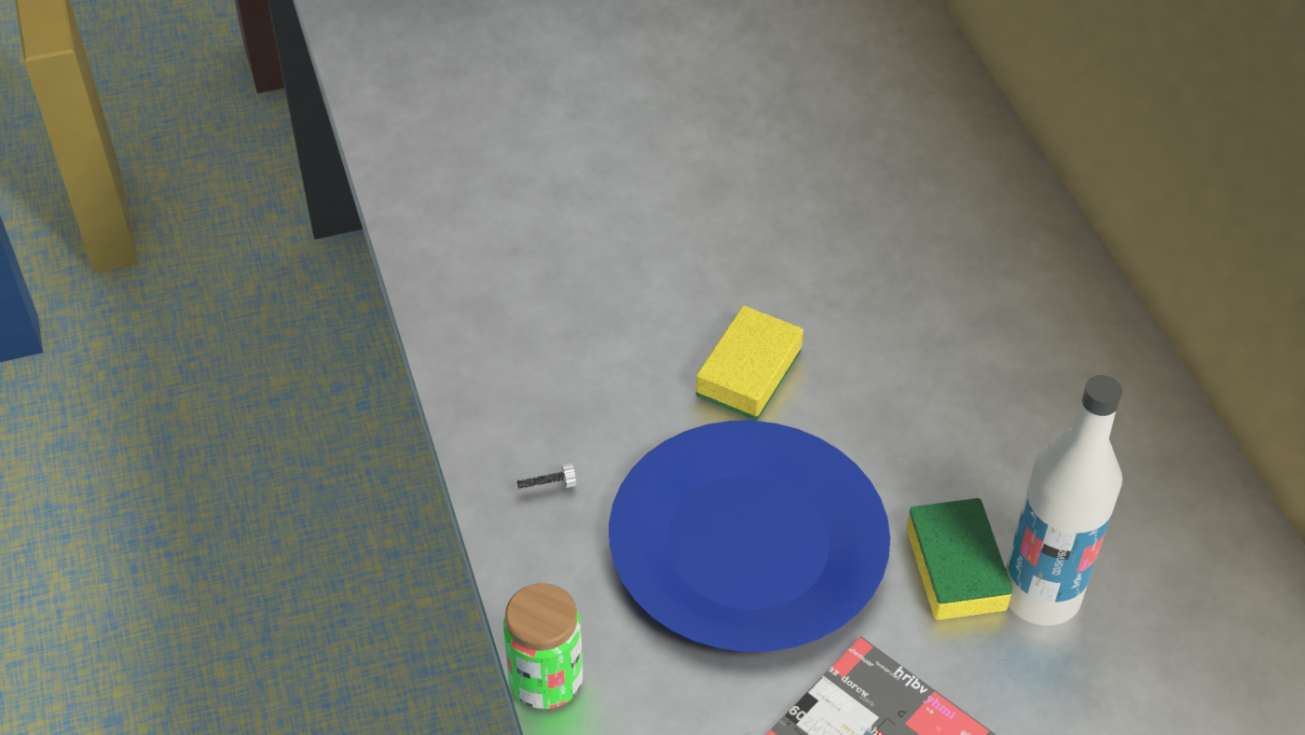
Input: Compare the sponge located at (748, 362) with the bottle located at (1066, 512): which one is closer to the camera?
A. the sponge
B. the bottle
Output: B
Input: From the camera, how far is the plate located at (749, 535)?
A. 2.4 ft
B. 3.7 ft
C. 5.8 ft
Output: C
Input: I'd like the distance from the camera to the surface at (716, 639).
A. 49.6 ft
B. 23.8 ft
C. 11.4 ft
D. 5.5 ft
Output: D
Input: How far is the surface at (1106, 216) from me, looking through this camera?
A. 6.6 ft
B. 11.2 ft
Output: A
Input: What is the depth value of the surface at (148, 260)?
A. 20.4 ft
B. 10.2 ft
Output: B
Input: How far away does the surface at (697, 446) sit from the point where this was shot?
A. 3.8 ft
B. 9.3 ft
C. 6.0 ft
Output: C
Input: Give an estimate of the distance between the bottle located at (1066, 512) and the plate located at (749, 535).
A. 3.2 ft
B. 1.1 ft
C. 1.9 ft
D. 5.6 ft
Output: B
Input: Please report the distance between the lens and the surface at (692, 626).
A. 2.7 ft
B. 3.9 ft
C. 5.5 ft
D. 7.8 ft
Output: C
